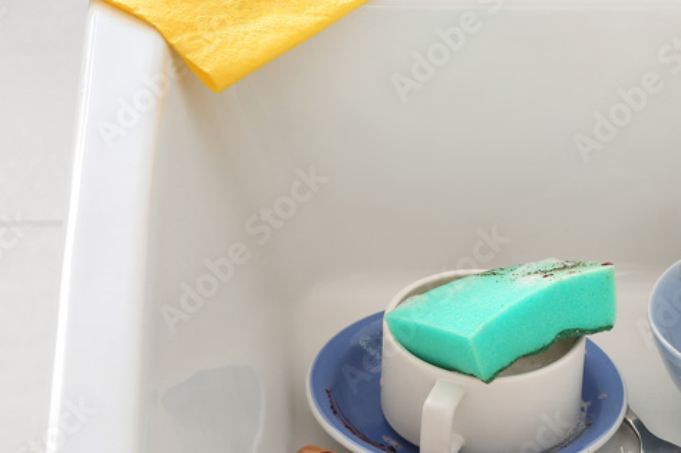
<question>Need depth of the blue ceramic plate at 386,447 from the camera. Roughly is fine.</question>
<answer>116cm.</answer>
